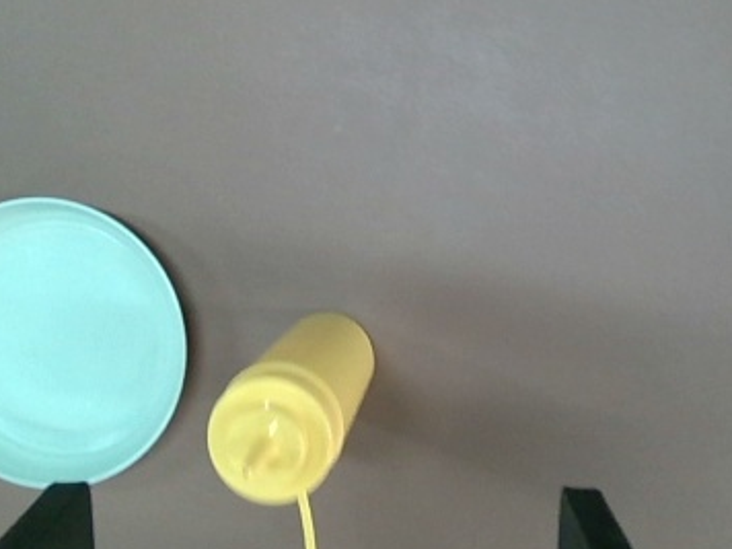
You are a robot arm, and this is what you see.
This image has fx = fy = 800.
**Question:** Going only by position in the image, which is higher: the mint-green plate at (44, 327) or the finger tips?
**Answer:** the mint-green plate at (44, 327)

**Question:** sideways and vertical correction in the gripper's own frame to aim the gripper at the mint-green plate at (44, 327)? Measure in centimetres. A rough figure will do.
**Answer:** 22 to the left / 6 down

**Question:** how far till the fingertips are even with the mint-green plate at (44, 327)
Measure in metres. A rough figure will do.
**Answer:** 0.38

